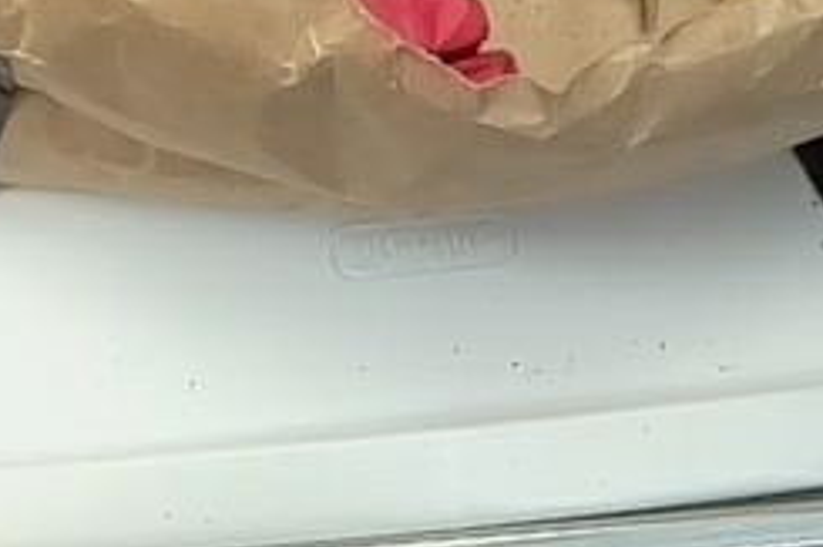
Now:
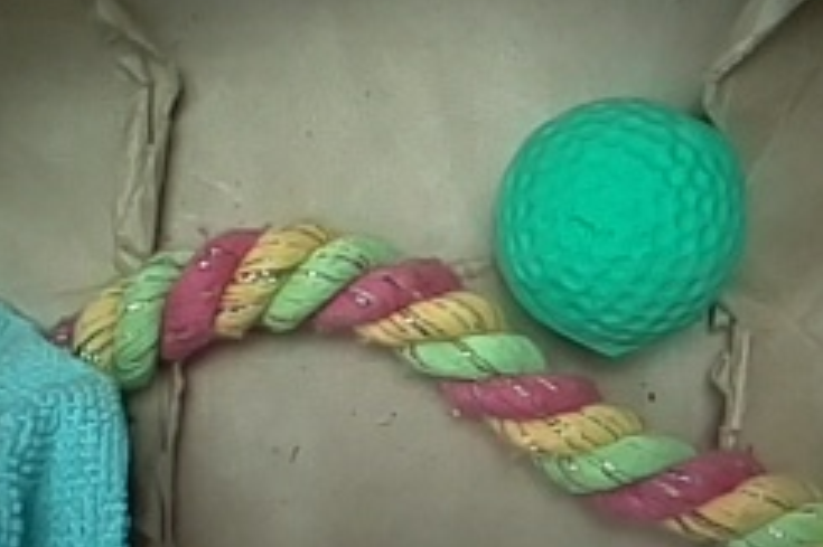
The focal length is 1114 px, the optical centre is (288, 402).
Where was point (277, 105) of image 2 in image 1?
out of view
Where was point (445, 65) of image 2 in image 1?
out of view
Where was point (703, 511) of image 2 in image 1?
out of view
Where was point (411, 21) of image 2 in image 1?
out of view
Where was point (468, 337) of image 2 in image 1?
out of view
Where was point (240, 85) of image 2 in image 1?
out of view
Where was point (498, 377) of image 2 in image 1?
out of view
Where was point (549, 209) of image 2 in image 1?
out of view
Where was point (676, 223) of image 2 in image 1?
out of view
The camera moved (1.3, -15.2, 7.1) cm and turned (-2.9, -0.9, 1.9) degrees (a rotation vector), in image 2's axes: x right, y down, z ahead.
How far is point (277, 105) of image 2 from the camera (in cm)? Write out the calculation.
In image 1: out of view, so can't triangulate
Depth by eye: about 20.3 cm
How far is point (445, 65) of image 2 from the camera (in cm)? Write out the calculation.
In image 1: out of view, so can't triangulate
Depth by eye: about 20.4 cm
